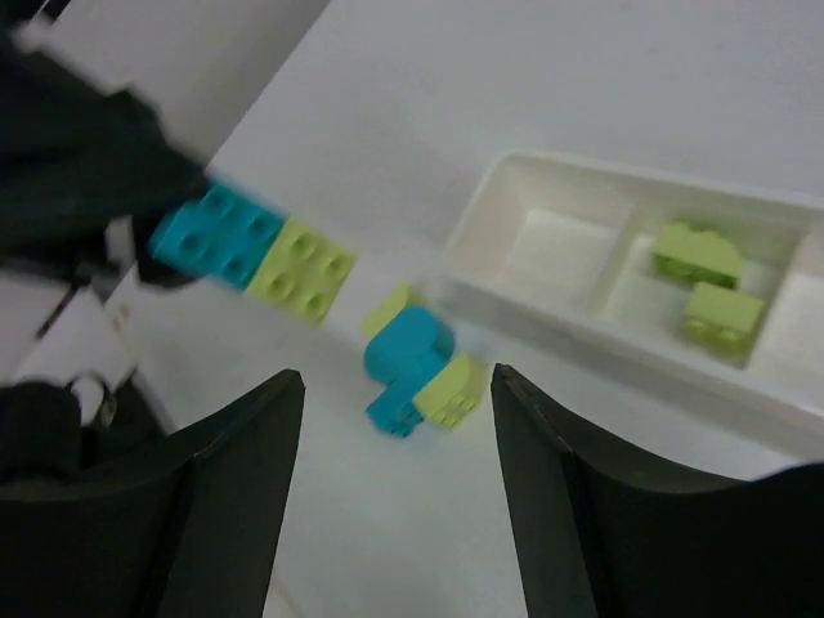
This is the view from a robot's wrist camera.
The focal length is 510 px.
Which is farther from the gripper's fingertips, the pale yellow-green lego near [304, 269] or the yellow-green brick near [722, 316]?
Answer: The yellow-green brick
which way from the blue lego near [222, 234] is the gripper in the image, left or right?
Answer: Right
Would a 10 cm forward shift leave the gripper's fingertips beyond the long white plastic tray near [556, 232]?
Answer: Nope
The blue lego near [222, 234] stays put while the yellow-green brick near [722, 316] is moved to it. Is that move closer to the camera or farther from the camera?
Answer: Closer
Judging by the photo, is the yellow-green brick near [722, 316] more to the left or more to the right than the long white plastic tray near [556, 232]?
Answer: Right
